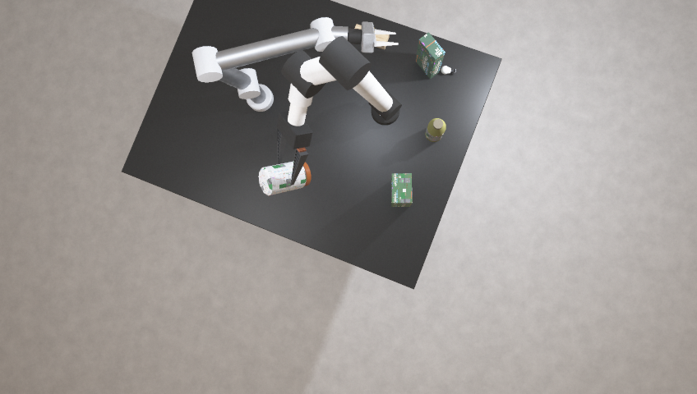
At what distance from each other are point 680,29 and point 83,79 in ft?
9.873

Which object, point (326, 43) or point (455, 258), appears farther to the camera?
point (455, 258)

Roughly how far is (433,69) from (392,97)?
0.545 feet

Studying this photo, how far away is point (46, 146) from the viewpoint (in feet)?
8.295

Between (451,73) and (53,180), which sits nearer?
(451,73)

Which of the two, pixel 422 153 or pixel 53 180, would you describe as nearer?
pixel 422 153

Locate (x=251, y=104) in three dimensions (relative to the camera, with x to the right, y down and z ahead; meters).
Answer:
(-0.333, -0.316, 1.650)

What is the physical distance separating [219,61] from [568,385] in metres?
2.049

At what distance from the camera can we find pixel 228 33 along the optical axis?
1717 mm

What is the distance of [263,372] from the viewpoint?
2.334 m

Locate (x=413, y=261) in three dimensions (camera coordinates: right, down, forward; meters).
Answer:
(0.216, 0.213, 1.594)

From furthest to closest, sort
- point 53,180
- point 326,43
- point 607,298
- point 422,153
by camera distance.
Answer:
point 53,180
point 607,298
point 422,153
point 326,43

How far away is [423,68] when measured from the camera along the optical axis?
1.626 meters

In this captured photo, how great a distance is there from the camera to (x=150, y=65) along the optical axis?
2522 millimetres

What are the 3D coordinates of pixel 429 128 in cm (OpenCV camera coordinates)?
(25.6, -21.7, 152.4)

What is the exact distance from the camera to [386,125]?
1.636 meters

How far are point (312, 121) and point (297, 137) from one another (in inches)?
20.20

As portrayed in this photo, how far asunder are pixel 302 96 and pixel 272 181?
256 mm

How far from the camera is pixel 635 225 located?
225.6cm

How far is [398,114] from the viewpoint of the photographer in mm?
1609

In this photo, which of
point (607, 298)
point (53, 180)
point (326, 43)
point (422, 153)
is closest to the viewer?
point (326, 43)

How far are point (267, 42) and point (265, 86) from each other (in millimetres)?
311

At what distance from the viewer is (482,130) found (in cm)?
235.3
